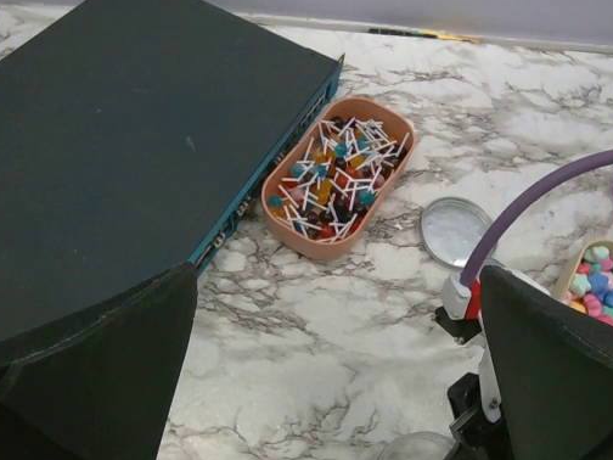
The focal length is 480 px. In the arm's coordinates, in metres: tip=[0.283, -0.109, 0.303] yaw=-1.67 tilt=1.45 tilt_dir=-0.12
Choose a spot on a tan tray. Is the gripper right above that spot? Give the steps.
Tan tray: at (359, 107)
Spot straight below the gripper: (291, 428)
Gap right in the picture ≈ 0.049 m
Gap up in the picture ≈ 0.328 m
Picture right, in the arm's axes = (cos(yaw), sin(yaw)) = (cos(-1.67), sin(-1.67)) = (-0.099, -0.995)
Picture up, in the arm's axes = (-sin(yaw), cos(yaw)) = (0.995, -0.099)
Move = gap right × picture right + gap up × picture up = 0.049 × (-0.099, -0.995) + 0.328 × (0.995, -0.099) = (0.322, -0.081) m
Goal = tip + move = (0.283, -0.109) + (0.322, -0.081) = (0.605, -0.190) m
Distance to move = √(0.322² + (-0.081)²) = 0.332 m
Lined up (within 0.02 m)? 0.332 ≥ 0.02, so no
